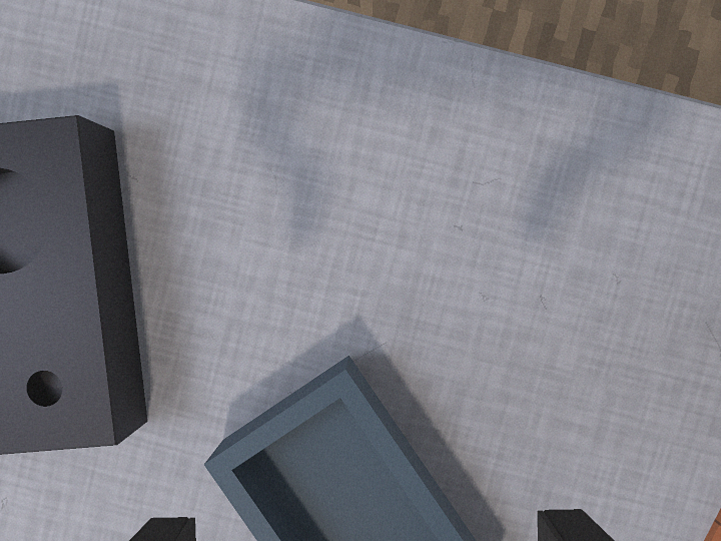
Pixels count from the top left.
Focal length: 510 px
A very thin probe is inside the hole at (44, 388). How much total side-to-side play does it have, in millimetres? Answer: 12
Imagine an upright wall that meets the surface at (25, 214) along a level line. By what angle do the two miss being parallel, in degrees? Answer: 90
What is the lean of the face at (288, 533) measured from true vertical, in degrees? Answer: 0
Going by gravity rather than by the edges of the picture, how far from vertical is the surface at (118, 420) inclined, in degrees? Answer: 2
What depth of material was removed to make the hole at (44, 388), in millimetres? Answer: 6
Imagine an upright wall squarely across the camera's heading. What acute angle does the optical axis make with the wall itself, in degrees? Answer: 3
